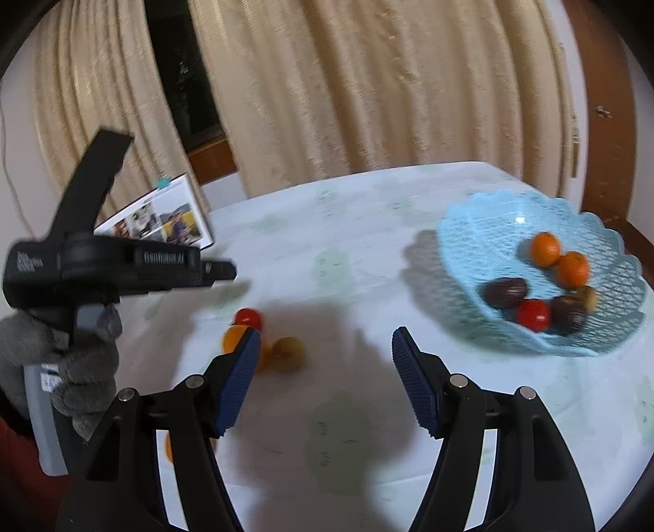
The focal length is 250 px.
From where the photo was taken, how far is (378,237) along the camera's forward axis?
310 mm

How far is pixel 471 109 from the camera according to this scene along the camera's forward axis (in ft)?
1.802

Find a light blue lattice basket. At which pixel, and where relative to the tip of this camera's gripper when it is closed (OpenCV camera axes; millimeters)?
[490, 228], offset (178, -79, 96)

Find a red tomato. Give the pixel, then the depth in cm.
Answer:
(532,314), 13.4 cm

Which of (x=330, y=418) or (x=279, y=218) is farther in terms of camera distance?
(x=279, y=218)

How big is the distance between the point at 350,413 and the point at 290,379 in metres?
0.057

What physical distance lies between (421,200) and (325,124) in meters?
0.440

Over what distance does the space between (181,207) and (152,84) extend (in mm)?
491

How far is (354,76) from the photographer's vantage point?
0.467 meters

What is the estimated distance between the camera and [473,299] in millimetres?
131

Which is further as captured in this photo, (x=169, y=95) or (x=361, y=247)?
(x=169, y=95)

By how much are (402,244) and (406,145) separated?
0.488 metres

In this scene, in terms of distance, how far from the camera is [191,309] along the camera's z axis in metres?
0.284

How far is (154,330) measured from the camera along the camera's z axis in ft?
0.879

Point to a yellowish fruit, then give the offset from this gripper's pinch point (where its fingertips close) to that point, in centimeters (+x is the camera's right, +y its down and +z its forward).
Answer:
(288, 352), offset (-2.8, 2.6, 4.9)

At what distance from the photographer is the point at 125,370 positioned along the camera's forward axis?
8.52 inches

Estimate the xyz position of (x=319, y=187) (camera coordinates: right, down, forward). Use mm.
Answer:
(-8, -155, 464)

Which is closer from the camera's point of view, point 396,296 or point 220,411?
point 220,411

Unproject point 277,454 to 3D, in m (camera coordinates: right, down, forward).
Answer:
(-0.031, 0.125, 0.132)

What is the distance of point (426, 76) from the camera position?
540 mm
